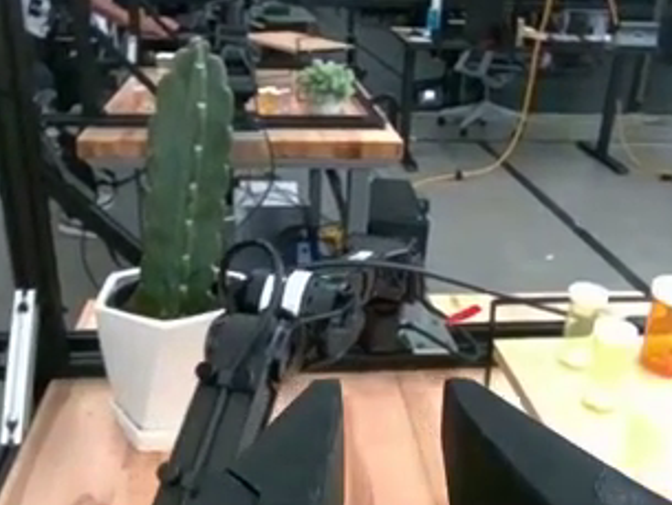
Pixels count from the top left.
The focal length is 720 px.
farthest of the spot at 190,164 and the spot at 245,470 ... the spot at 190,164
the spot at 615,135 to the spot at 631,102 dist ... 9.8 inches
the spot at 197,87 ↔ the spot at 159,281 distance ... 6.8 inches
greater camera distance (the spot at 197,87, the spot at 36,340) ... the spot at 36,340
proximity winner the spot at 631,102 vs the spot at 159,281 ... the spot at 159,281
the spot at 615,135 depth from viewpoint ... 208.0 inches
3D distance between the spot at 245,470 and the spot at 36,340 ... 29.5 inches
